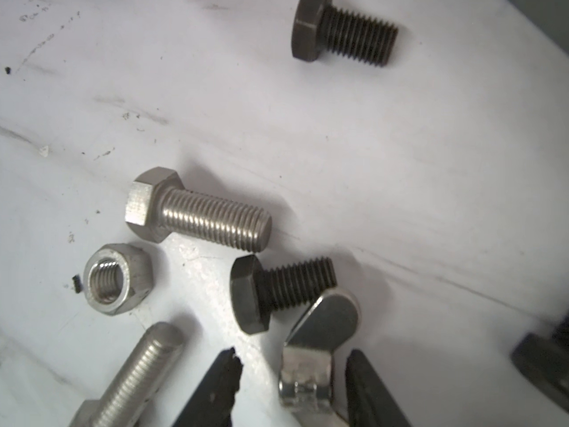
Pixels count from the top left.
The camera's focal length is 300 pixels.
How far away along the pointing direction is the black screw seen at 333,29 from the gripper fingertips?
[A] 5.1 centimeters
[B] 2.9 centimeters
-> A
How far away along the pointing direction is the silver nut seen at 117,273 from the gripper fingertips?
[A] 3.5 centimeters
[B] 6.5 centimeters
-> A
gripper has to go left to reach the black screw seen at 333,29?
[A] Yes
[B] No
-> B
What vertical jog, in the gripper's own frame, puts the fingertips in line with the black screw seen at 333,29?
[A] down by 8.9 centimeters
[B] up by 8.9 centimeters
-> B
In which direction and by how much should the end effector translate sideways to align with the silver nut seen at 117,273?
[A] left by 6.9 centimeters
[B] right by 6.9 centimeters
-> A
